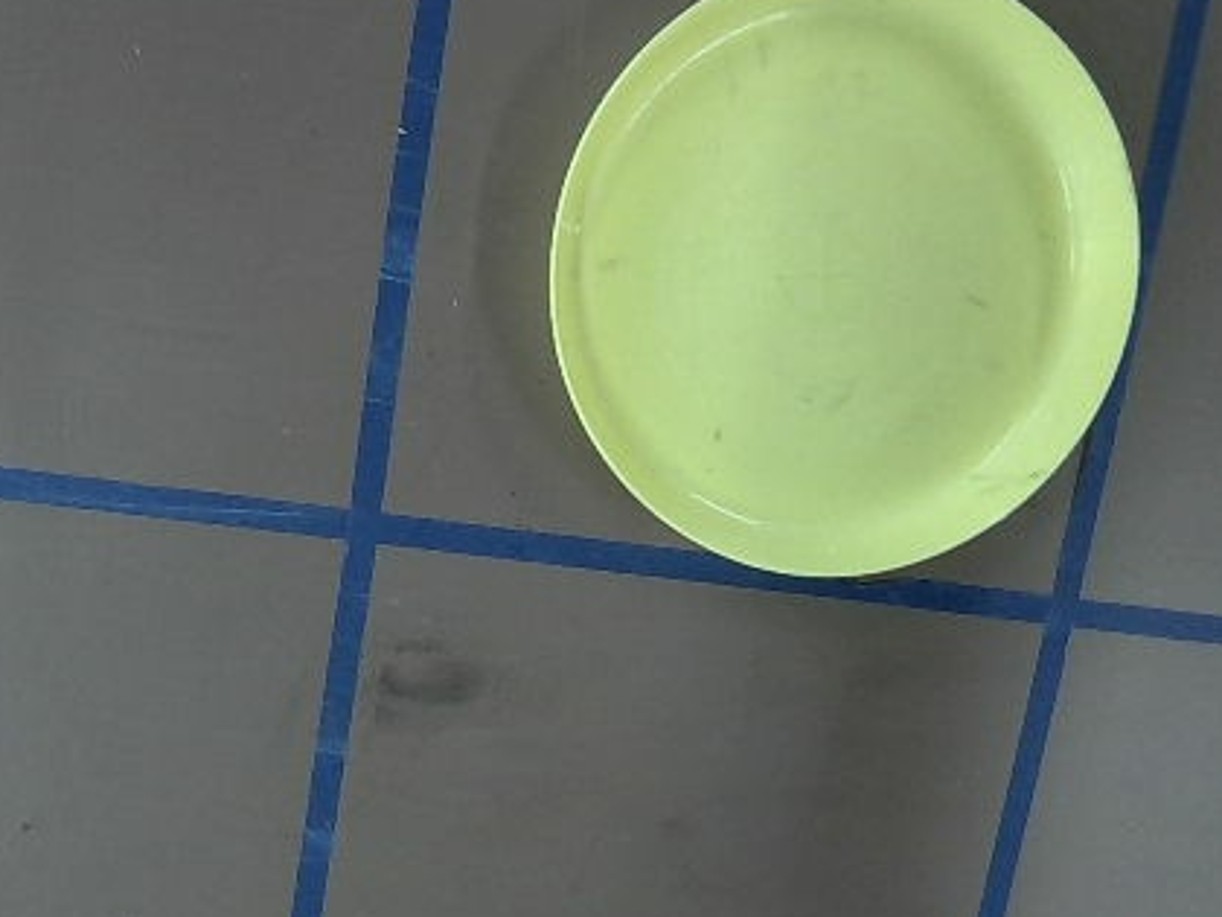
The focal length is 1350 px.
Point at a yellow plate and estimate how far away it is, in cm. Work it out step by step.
Position in the image: (845, 240)
Opposite edges: (551, 264), (1136, 264)
Apparent size = 1136 − 551 = 585 px
True size ≈ 18.3 cm
Distance = focal length × true size / apparent size = 1350 × 18.3 / 585 = 42.2 cm
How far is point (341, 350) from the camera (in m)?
0.409
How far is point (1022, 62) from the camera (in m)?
0.404
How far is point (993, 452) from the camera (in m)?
0.429
